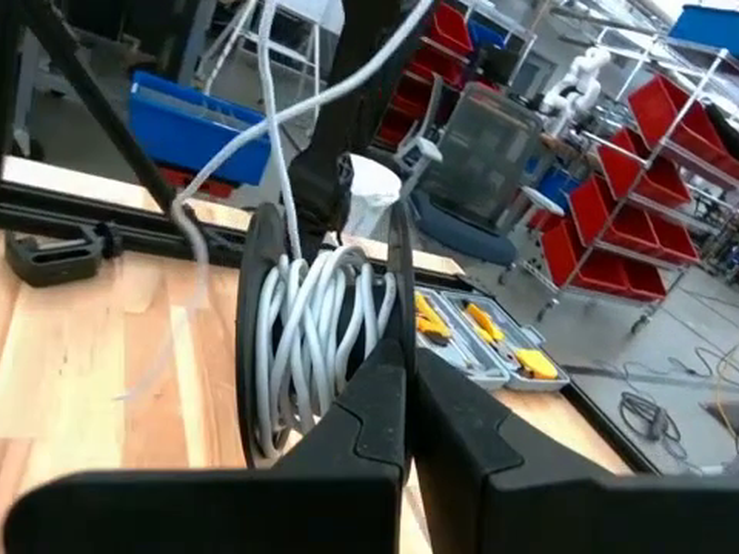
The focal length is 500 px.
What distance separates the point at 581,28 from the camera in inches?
213.24

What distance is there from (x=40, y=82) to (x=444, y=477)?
2844mm

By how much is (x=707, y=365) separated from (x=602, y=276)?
1.42m

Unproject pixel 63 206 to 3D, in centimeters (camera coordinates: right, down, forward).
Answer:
(-34.3, -7.9, 54.9)

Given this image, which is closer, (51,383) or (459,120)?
(51,383)

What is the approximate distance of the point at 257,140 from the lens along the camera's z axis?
1.91 m

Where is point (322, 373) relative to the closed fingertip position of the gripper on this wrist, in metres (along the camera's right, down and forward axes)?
(-0.019, 0.002, 0.001)

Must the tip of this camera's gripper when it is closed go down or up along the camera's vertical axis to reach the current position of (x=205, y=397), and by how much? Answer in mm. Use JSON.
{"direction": "down", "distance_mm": 85}

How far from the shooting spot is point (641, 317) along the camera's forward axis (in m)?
4.02

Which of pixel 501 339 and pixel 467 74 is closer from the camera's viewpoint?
pixel 501 339

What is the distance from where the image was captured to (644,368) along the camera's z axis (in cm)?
325.2

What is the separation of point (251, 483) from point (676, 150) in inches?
132.81

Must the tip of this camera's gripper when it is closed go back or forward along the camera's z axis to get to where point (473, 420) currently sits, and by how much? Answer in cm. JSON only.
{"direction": "back", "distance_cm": 4.0}

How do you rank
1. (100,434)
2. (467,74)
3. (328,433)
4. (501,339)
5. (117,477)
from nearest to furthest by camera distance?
1. (117,477)
2. (328,433)
3. (100,434)
4. (501,339)
5. (467,74)

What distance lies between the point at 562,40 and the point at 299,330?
6274mm

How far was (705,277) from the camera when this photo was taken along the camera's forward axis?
5442mm

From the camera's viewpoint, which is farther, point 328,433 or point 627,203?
point 627,203

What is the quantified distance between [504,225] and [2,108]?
2430mm

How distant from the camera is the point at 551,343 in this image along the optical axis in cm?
294.0

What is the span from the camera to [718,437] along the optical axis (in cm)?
282.0

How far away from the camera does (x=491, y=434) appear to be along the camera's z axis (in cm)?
6.5

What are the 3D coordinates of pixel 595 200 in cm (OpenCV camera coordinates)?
(140.0, -47.3, 311.0)

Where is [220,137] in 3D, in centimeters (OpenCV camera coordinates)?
(-56.1, -52.6, 187.0)

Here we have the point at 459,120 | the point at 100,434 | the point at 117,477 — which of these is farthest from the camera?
the point at 459,120

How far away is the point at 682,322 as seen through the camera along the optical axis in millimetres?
4652

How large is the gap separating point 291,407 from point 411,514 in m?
0.35

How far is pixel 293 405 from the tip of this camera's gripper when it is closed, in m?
0.03
